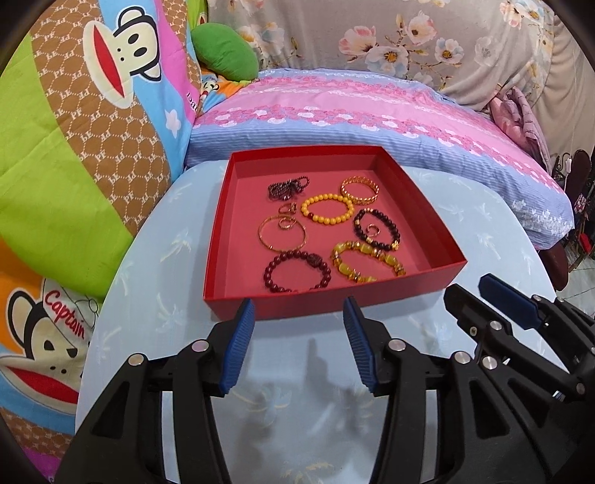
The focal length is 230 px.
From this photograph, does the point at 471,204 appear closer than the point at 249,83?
Yes

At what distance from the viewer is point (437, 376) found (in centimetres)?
6.1

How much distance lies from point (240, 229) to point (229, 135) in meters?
0.251

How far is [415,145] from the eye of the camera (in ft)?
1.287

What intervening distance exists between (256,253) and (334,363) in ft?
0.466

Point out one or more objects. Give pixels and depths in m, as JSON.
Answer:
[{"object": "red tray", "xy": [420, 220], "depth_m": 0.252}]

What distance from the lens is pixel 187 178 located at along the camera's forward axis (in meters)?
0.362

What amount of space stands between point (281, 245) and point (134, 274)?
0.621 feet

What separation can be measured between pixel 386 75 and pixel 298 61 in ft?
1.455

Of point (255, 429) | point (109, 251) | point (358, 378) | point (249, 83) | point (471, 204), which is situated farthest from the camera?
point (249, 83)

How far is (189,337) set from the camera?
186 millimetres

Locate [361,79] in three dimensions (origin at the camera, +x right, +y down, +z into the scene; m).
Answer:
(0.291, -0.739, 0.818)

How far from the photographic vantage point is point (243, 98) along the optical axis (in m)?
0.568

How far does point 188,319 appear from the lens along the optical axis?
19.8 centimetres

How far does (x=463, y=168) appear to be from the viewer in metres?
0.391

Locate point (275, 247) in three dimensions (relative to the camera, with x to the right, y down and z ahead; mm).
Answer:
(-25, 6, 257)

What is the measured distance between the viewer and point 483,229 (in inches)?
10.79

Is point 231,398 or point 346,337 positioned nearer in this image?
point 231,398
